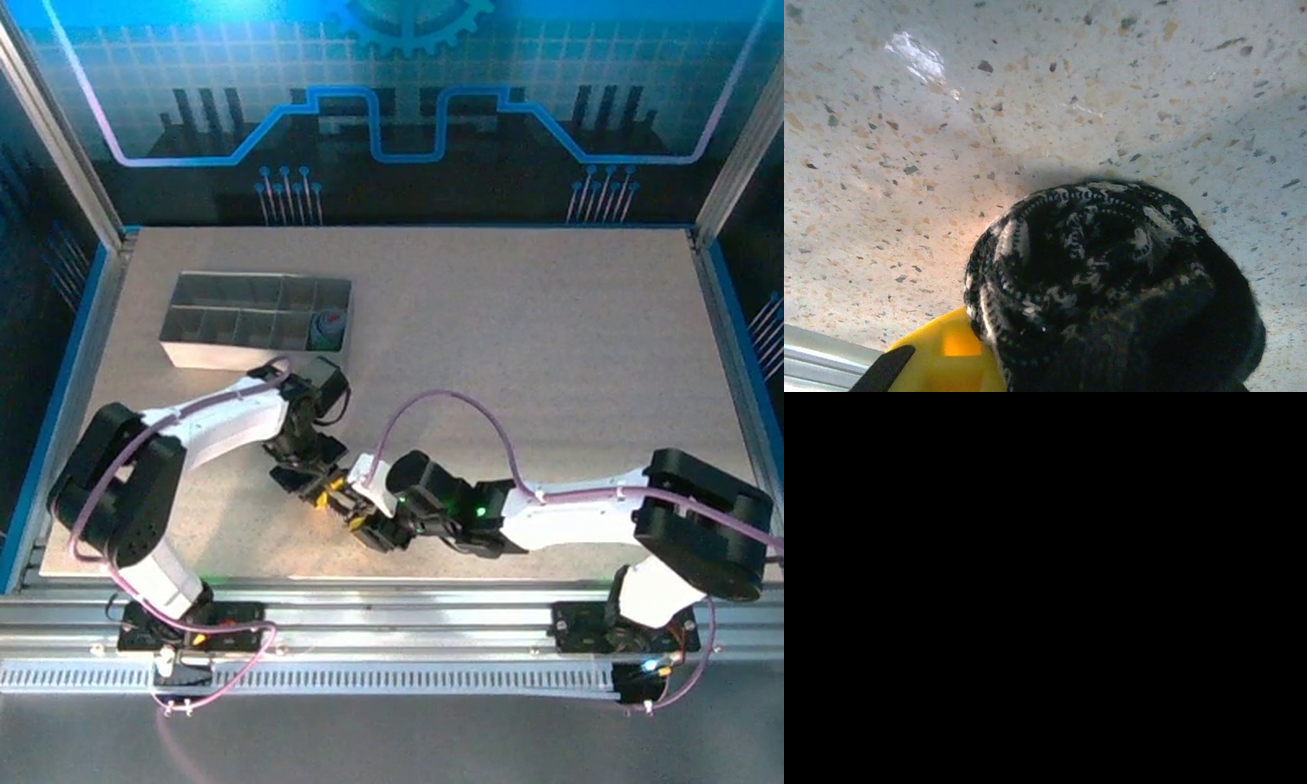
Looking at this photo, what's the depth of pixel (1259, 146)?
Answer:
Roughly 79 millimeters
The coiled roll @ (1110, 278) and pixel (886, 379): distance?
Answer:
Roughly 48 millimeters
What's the distance to the coiled roll @ (1110, 278) from the camera position?
Answer:
Roughly 73 millimeters
Identify the one closer to the camera: pixel (1188, 92) or pixel (903, 259).
Answer:
Pixel (1188, 92)
From pixel (1259, 146), how far is pixel (1031, 165)?
Answer:
Roughly 58 millimeters
Give me the depth of pixel (1031, 165).
Answer:
Roughly 82 millimeters
Is pixel (1269, 199) farther from the camera than pixel (886, 379)? (Y/N)
Answer:
Y
